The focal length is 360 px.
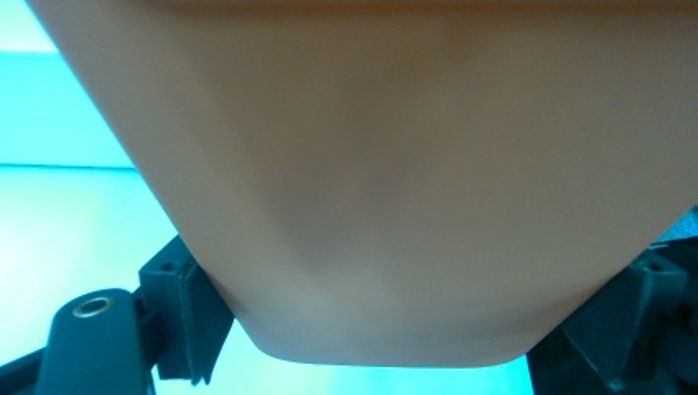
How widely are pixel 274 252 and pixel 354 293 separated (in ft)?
0.061

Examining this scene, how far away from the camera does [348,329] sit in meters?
0.083

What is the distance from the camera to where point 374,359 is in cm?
9.9

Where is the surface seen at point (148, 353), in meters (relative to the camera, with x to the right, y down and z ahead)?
(-0.037, 0.029, 0.066)

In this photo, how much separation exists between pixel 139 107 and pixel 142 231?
0.208m

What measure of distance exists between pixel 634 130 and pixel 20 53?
9.30 inches

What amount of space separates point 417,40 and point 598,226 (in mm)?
39

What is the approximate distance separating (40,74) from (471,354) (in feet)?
0.757

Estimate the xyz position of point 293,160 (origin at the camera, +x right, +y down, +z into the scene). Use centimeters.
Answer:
(-0.7, -0.5, 4.4)

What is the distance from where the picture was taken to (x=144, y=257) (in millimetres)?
207

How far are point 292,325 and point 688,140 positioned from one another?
77mm

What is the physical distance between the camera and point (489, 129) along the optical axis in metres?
0.040

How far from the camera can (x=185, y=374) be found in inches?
2.84

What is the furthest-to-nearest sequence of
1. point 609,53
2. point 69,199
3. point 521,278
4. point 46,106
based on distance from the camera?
1. point 69,199
2. point 46,106
3. point 521,278
4. point 609,53

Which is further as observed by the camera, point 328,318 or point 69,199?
point 69,199

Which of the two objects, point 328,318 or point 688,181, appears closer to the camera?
point 688,181

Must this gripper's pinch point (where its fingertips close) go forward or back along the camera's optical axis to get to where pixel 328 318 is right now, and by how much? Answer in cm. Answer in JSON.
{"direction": "back", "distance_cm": 3.4}

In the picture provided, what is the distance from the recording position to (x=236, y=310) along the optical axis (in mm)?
82

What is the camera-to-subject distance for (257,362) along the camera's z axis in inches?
6.80

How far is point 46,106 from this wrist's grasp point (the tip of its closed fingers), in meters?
0.205

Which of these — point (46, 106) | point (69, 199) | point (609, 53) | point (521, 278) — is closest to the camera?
point (609, 53)

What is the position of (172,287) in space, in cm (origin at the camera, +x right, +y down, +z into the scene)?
(-3.3, 1.7, 6.6)

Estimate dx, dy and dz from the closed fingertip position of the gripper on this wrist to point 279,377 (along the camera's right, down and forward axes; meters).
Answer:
(-0.043, 0.079, 0.056)

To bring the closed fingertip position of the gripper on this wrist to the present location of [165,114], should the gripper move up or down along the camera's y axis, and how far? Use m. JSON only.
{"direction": "up", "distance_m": 0.016}

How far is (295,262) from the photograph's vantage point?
0.062m

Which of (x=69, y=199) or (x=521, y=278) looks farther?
(x=69, y=199)

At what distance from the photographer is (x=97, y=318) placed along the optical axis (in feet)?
0.206
